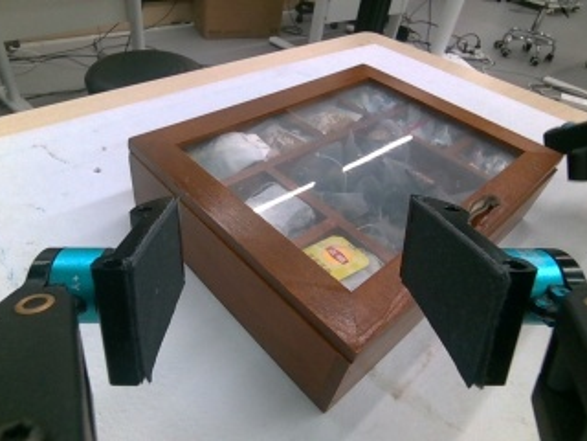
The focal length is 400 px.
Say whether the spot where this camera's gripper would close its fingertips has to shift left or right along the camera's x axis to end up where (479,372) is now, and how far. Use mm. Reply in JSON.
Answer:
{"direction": "right", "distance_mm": 35}

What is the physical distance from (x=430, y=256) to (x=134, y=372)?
0.072m

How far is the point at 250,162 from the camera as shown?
0.267m

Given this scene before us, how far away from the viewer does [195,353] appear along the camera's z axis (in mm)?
215

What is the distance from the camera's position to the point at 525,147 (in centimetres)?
32.3

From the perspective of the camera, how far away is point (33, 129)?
35.2 cm

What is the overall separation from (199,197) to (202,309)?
0.225ft

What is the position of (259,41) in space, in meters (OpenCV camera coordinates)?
(-0.227, -1.176, 2.591)

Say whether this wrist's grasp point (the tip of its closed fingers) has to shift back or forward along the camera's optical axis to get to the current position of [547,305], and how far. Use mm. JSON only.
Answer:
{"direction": "back", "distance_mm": 35}

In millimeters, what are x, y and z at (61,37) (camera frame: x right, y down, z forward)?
(-1331, -1049, 2146)

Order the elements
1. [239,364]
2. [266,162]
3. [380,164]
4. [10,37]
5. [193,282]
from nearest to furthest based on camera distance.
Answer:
[239,364] < [193,282] < [266,162] < [380,164] < [10,37]

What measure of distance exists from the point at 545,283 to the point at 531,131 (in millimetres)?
489

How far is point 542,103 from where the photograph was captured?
1.923 feet

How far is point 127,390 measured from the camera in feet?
0.636

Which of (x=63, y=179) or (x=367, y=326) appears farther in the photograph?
(x=63, y=179)

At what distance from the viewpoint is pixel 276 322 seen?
200 millimetres

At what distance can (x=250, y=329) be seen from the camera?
0.740ft

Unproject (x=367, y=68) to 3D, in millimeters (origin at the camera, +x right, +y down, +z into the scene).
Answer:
(73, -151, 402)

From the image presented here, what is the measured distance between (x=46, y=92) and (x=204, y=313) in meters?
1.918

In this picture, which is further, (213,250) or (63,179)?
(63,179)

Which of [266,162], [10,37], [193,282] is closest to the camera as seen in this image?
[193,282]

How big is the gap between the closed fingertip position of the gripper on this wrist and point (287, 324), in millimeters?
91

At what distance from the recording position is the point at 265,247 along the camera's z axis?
20.2 centimetres

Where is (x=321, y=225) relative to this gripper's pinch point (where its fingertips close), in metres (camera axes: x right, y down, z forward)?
(0.016, -0.004, 0.121)

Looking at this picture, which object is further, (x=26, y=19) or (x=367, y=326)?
(x=26, y=19)

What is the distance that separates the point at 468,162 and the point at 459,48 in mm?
3121

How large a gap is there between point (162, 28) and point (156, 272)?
290.7 cm
